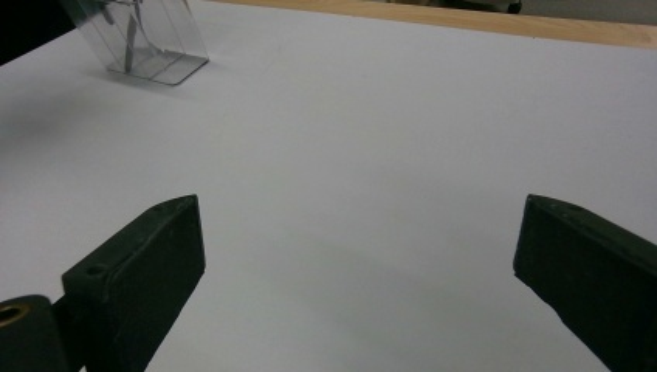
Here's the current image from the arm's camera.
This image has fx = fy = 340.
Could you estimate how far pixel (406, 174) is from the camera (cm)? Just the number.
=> 24
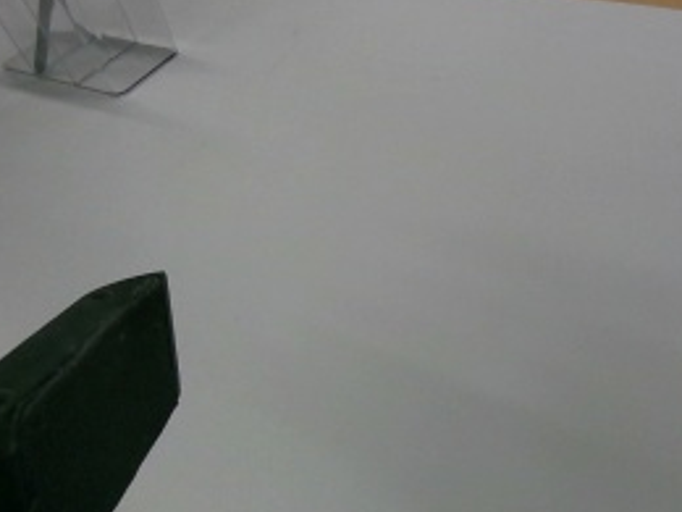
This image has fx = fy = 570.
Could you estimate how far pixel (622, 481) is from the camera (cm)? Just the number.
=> 17
